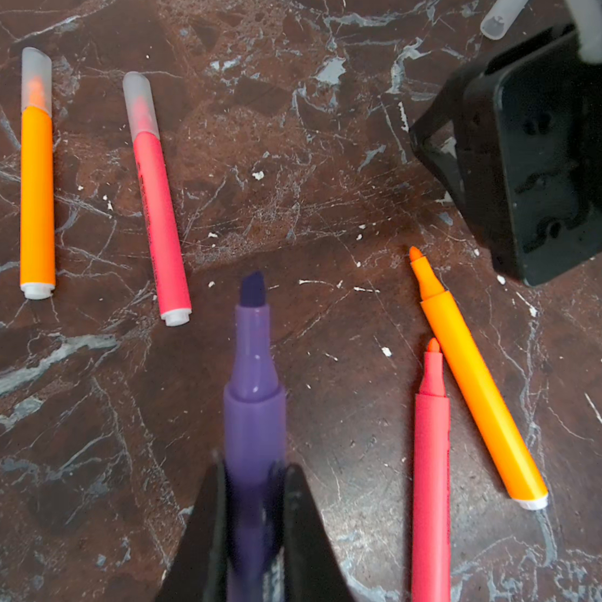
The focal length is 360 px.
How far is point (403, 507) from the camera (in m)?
0.173
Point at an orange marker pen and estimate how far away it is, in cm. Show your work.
Pixel: (37, 124)
Opposite edges: (37, 50), (37, 299)
Apparent size = 299 - 50 = 249 px
Real size ≈ 13.8 cm
Depth = focal length · real size / apparent size = 360 · 13.8 / 249 = 20.0 cm
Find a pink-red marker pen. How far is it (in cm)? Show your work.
Pixel: (167, 259)
Opposite edges: (136, 72), (178, 325)
Apparent size = √((178 - 136)² + (325 - 72)²) = 256 px
Real size ≈ 13.7 cm
Depth = focal length · real size / apparent size = 360 · 13.7 / 256 = 19.3 cm
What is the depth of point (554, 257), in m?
0.118
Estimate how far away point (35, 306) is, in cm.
19.3
